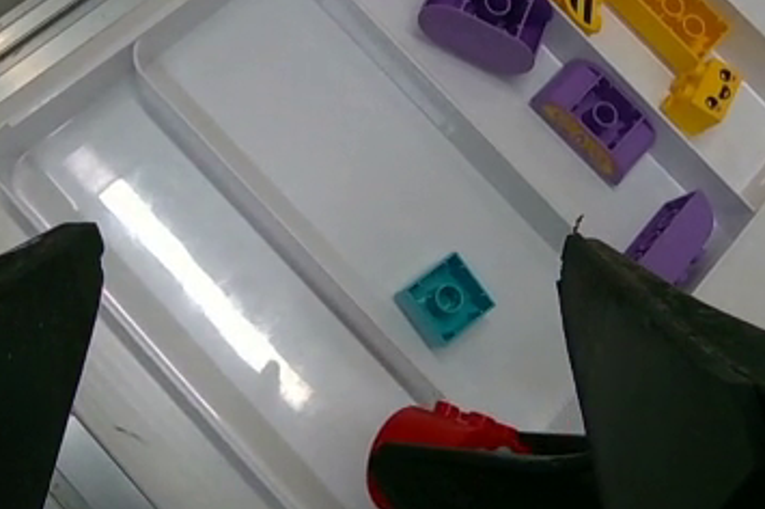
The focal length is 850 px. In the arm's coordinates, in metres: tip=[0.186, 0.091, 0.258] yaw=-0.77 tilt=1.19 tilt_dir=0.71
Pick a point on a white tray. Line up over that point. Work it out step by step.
White tray: pixel (281, 154)
Going straight down, the gripper lands at: (228, 352)
Error right in the picture ≈ 0.021 m
Error up in the picture ≈ 0.094 m
Picture right, in the arm's axes = (cos(yaw), sin(yaw)) = (cos(-0.77), sin(-0.77)) = (0.718, -0.696)
Picture up, in the arm's axes = (-sin(yaw), cos(yaw)) = (0.696, 0.718)
Move = error right · picture right + error up · picture up = 0.021 · (0.718, -0.696) + 0.094 · (0.696, 0.718) = (0.081, 0.053) m
Target = tip + move = (0.186, 0.091) + (0.081, 0.053) = (0.267, 0.144) m
Distance to move = √(0.081² + 0.053²) = 0.097 m
Lined up before moving (within 0.02 m)? 0.097 ≥ 0.02, so no
